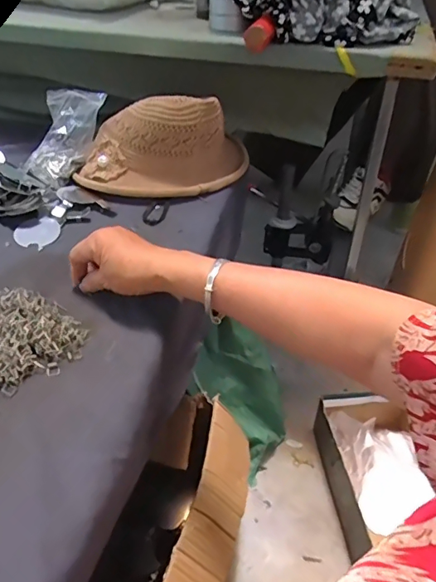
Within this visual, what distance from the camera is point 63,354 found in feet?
1.442

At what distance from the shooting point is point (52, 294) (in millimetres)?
510

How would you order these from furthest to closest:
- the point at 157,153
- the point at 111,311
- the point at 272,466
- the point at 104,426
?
the point at 272,466, the point at 157,153, the point at 111,311, the point at 104,426

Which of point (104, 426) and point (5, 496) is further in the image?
point (104, 426)

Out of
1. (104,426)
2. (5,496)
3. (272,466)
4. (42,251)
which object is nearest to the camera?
(5,496)

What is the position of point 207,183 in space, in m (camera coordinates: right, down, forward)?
(-0.015, -0.151, 0.659)

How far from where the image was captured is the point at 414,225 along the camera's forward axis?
1.178 meters

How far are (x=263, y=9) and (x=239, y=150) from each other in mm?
205

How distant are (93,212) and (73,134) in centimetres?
14.7

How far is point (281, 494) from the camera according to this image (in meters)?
0.854

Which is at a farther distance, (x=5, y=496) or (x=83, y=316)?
(x=83, y=316)

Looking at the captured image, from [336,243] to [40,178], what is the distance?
0.700 m

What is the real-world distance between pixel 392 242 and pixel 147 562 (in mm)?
1080

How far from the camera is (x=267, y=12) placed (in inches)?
23.61

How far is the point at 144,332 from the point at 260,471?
0.535 meters

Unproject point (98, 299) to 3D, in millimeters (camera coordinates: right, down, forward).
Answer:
(-128, 9, 503)

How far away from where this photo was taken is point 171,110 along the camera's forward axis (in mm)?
614

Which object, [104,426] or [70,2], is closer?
[104,426]

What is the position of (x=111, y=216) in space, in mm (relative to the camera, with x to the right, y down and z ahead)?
(-142, -100, 626)

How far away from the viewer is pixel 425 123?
1.125m

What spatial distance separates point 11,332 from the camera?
0.444 meters

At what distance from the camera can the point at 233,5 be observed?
60.7 cm

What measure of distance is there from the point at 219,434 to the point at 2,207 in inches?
16.65
